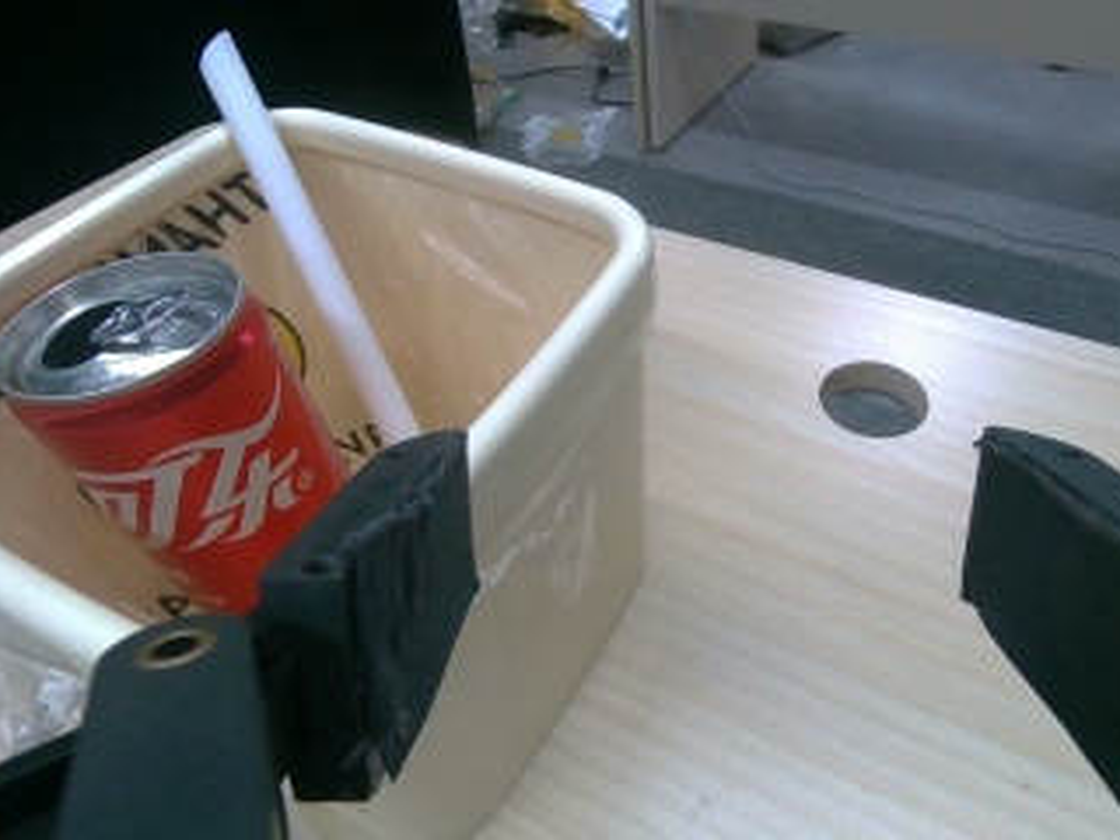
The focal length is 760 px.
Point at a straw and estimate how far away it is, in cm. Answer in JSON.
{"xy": [225, 75], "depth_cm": 21.7}
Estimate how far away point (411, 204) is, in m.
0.249
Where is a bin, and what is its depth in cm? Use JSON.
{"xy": [495, 253], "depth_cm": 24.3}
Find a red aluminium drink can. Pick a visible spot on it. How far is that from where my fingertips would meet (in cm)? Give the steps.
Where the fingertips would meet: pixel (709, 478), depth: about 11.2 cm
Red aluminium drink can: pixel (141, 376), depth: about 15.9 cm
Forward = object depth - fingertip depth = 15.9 - 11.2 = 4.7 cm
Right of the fingertips: about -11.6 cm
Down from the fingertips: about -1.8 cm
Total distance = sqrt(forward^2 + right^2 + down^2) = sqrt(4.7^2 + (-11.6)^2 + (-1.8)^2) = 12.6 cm
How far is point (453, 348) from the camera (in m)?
0.288
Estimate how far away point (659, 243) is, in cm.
45.2
